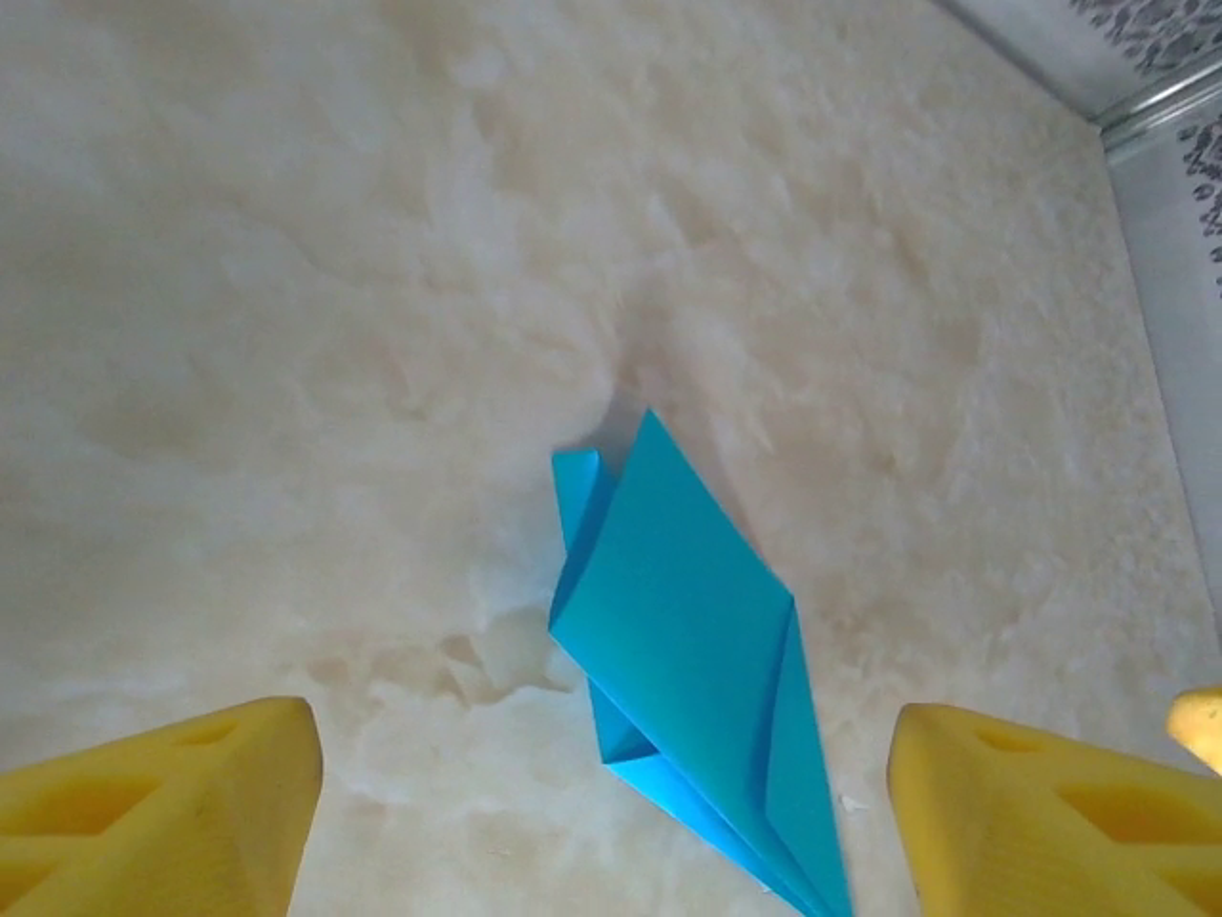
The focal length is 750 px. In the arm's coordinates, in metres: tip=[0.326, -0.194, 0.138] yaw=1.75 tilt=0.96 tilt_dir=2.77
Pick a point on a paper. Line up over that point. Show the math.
Paper: pixel (676, 621)
Spot straight below the gripper: (307, 722)
Gap right in the picture: about 0.099 m
Gap up in the picture: about 0.030 m
Picture right, in the arm's axes = (cos(yaw), sin(yaw)) = (cos(1.75), sin(1.75)) = (-0.178, 0.984)
Picture up, in the arm's axes = (-sin(yaw), cos(yaw)) = (-0.984, -0.178)
Move = gap right * picture right + gap up * picture up = 0.099 * (-0.178, 0.984) + 0.030 * (-0.984, -0.178) = (-0.047, 0.092) m
Goal = tip + move = (0.326, -0.194) + (-0.047, 0.092) = (0.279, -0.102) m
Distance to move = sqrt((-0.047)^2 + 0.092^2) = 0.103 m
Lined up before moving (within 0.02 m)? 0.103 >= 0.02, so no
